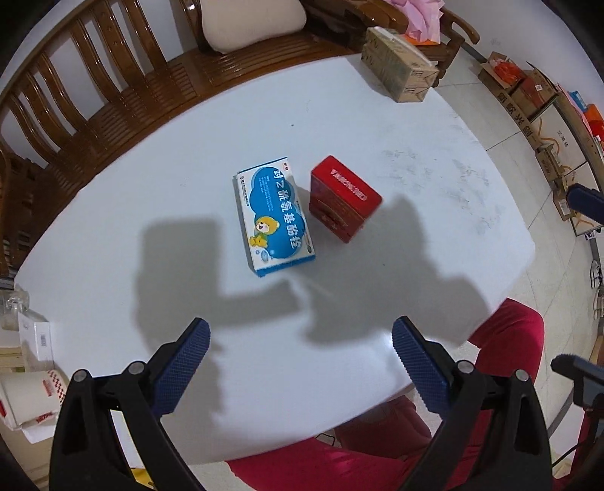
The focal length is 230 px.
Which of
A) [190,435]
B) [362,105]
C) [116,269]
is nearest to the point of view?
[190,435]

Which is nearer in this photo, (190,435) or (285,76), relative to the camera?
(190,435)

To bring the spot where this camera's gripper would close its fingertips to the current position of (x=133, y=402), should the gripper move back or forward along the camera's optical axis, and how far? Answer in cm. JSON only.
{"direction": "back", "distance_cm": 8.4}

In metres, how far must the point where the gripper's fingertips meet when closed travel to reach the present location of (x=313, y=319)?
0.105

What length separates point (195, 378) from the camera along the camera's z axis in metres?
0.217

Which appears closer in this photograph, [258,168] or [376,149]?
[258,168]

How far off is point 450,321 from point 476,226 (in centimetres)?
13.3

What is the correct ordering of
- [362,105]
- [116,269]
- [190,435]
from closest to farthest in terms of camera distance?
[190,435] → [116,269] → [362,105]

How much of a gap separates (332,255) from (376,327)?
9.0 cm

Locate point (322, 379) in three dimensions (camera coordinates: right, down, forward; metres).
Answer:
(0.024, 0.133, 0.219)

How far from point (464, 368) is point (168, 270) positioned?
0.279 m

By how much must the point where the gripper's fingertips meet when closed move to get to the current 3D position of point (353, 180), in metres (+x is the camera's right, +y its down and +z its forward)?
(0.040, -0.089, 0.032)

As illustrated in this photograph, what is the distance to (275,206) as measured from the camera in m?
0.228

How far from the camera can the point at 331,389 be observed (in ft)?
0.711

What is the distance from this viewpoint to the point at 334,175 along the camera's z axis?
0.163 metres

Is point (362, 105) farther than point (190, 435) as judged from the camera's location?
Yes

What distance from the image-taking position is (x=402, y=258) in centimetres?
23.9

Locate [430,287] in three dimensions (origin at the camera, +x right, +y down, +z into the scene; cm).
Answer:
(14.9, 3.8, 23.3)

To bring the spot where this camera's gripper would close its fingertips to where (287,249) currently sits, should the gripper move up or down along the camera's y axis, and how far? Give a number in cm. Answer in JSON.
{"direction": "up", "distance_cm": 3.9}

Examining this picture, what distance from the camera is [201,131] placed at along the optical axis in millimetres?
274

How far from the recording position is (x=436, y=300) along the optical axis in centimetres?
23.1

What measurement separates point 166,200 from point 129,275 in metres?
0.109

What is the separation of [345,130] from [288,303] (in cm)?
22.7

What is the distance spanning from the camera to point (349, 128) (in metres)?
0.269

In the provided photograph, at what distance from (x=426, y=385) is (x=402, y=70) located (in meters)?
0.355

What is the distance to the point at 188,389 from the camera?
214mm

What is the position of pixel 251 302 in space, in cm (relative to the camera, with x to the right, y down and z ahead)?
(-5.0, 5.0, 23.3)
